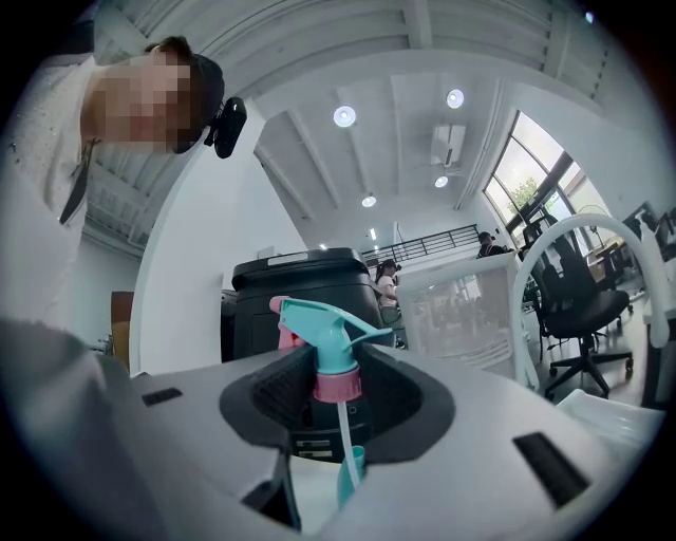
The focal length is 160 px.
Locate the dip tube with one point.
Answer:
(344, 435)

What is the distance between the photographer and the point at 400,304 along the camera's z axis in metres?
0.519

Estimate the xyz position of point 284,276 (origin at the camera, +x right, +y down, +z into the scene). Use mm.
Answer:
(-172, 26, 510)

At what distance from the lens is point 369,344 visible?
9.9cm

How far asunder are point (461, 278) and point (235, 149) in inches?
43.87

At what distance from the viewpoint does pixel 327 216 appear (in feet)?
21.085

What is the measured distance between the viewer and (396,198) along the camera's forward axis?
5755mm

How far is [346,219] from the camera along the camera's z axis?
20.475 ft

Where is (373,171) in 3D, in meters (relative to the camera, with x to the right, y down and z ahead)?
(1.210, -3.210, 4.756)

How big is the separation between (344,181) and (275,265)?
18.568ft

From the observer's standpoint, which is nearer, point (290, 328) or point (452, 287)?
point (290, 328)

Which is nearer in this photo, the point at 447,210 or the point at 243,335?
the point at 243,335

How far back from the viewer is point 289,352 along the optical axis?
0.093 m

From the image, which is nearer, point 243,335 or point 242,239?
point 243,335

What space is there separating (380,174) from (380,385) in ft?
19.532

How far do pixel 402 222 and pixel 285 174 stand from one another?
454.9cm

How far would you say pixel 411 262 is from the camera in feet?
17.690

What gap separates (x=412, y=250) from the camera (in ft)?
18.139
